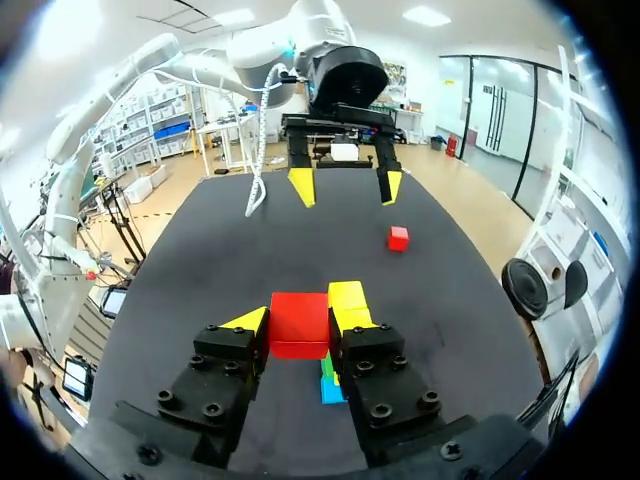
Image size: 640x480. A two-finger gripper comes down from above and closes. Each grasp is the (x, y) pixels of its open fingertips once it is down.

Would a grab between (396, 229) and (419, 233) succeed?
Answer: No

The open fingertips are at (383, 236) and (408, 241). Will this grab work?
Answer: Yes

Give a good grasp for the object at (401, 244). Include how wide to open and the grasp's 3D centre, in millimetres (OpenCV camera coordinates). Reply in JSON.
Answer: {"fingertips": [[382, 240], [410, 243]], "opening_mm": 53, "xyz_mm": [160, 17, 350]}

